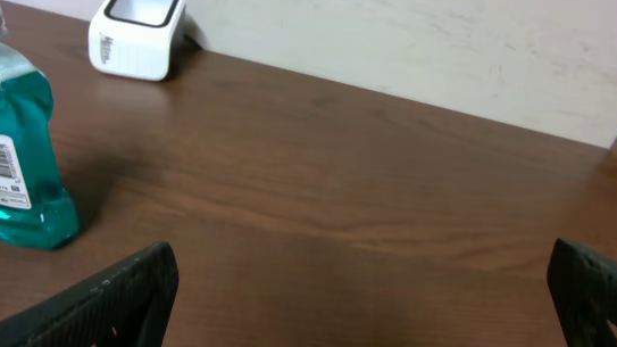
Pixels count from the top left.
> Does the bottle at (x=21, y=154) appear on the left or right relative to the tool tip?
left
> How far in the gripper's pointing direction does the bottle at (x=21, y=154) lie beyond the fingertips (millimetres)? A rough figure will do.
106 millimeters
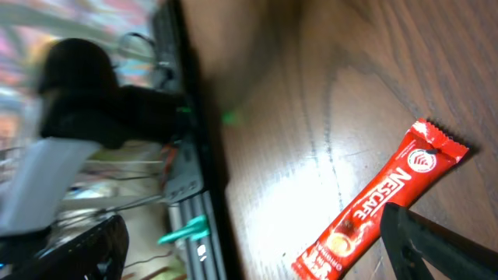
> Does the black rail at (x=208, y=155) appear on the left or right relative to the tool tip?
left
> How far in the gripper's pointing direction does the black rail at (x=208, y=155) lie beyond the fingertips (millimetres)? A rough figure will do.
193 millimeters
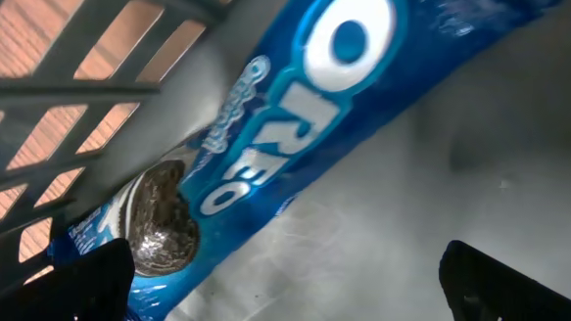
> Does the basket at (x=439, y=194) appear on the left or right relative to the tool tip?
right
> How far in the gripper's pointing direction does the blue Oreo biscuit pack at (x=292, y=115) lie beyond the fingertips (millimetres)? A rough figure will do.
17 millimeters
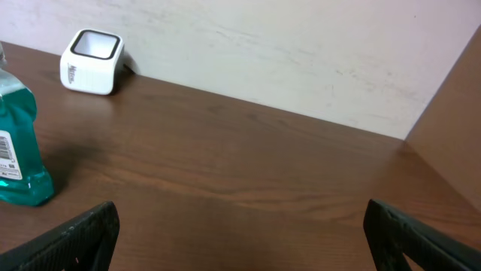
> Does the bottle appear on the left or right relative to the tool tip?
left
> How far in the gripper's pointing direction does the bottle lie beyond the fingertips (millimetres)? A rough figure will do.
106 millimeters
